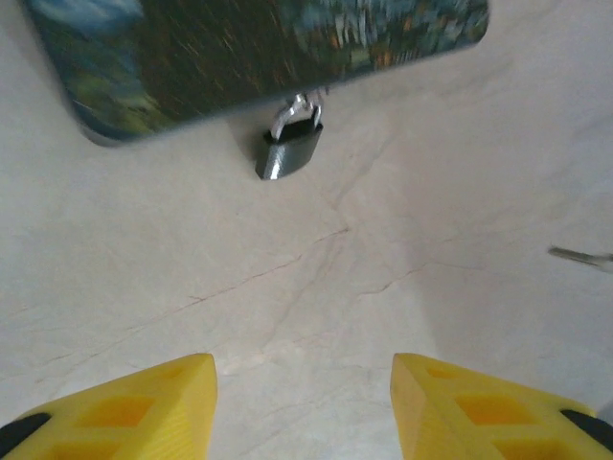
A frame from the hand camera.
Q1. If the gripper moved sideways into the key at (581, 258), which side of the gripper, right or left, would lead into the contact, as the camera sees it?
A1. right

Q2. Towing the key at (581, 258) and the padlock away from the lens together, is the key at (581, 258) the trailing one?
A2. no

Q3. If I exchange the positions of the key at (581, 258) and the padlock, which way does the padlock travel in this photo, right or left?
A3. right

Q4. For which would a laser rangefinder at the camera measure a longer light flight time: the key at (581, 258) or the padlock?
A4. the key

